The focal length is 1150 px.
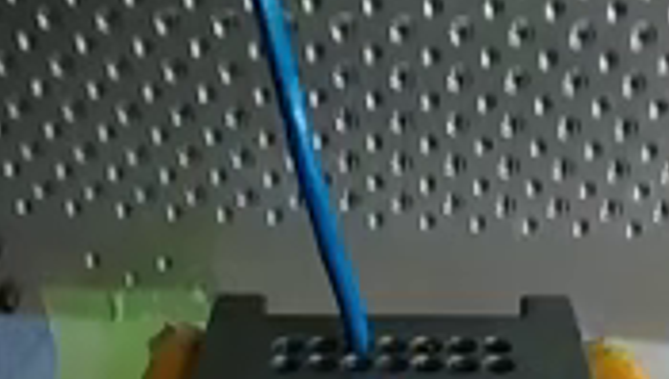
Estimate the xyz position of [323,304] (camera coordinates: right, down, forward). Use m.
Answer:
(-0.005, 0.049, 0.489)

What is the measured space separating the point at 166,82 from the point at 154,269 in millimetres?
101

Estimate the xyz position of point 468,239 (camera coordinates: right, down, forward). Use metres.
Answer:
(0.053, 0.020, 0.453)

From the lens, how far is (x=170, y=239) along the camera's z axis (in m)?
0.47

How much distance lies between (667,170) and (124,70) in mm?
202

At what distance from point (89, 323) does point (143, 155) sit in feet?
0.34

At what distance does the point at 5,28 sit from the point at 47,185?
0.08 metres

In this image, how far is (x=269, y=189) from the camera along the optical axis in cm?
44.4

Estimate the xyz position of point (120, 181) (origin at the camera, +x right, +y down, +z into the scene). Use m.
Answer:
(-0.083, -0.003, 0.448)

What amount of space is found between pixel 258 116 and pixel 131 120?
4.7 centimetres

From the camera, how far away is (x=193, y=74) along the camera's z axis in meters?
0.41

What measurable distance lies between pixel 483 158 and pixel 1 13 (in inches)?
6.96

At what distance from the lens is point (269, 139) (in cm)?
43.0

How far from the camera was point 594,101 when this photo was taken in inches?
15.77

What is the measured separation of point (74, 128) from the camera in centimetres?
43.1

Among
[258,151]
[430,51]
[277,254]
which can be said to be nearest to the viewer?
[430,51]

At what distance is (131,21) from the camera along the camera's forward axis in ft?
1.30

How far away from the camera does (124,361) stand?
20.42 inches

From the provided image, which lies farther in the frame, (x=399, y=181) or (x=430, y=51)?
(x=399, y=181)

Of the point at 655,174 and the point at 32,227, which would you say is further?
the point at 32,227

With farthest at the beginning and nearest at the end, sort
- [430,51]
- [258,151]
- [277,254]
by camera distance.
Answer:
[277,254], [258,151], [430,51]

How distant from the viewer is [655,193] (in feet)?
1.40
